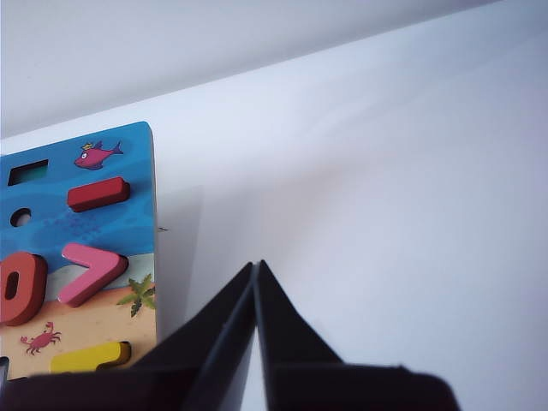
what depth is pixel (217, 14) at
50.1cm
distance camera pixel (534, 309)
20.5cm
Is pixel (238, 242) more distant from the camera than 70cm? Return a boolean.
false
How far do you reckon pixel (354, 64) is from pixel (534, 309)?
37.3cm
